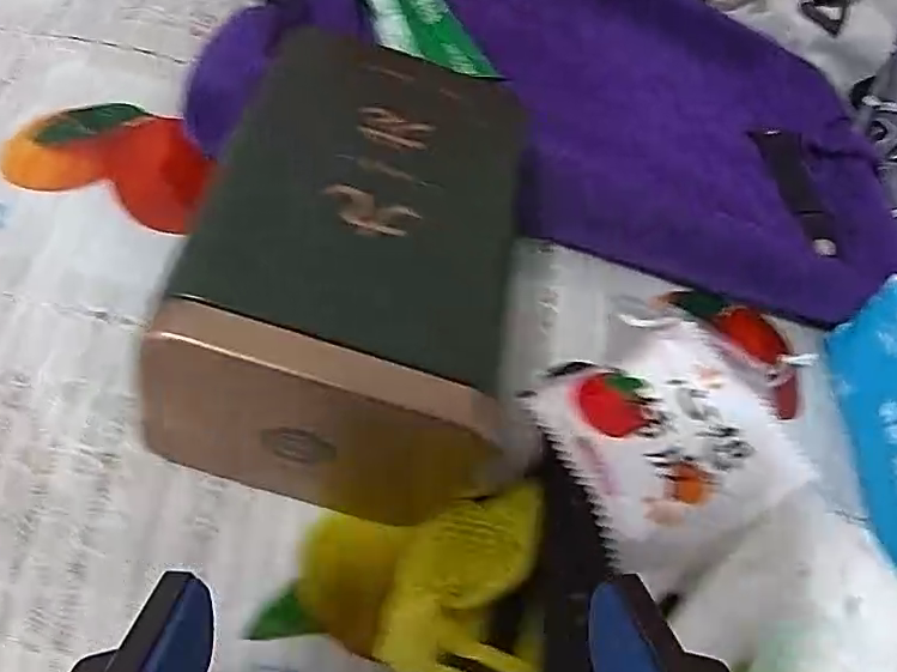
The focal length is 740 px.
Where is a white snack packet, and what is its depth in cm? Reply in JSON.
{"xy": [666, 440], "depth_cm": 18.5}
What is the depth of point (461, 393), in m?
0.154
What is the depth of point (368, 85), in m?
0.191
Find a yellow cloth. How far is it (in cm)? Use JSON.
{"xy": [425, 573], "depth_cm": 17.7}
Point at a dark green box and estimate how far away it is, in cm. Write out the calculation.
Location: (355, 249)
Edges: (192, 229), (507, 324)
Size in the image = √((507 - 192)² + (324 - 229)²) = 329 px
Real size ≈ 7.4 cm
Depth = focal length × real size / size in the image = 740 × 7.4 / 329 = 16.6 cm
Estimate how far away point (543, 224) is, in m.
0.261
